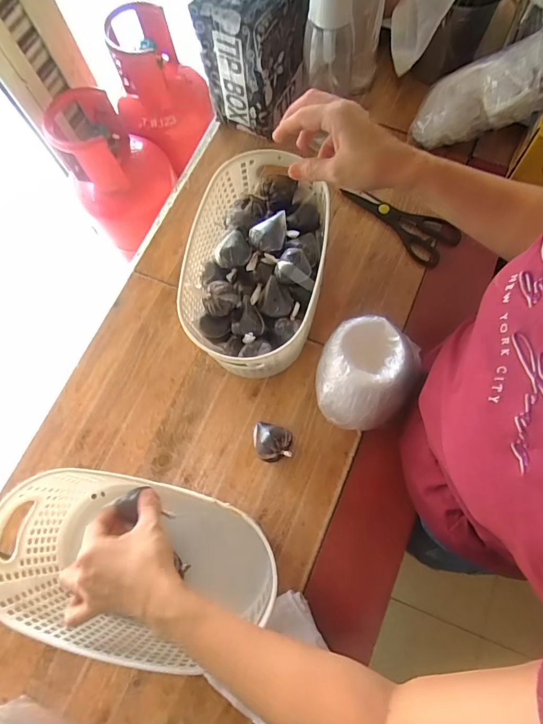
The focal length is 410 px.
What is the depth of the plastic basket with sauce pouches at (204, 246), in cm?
54.6
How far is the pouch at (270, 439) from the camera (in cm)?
52.1
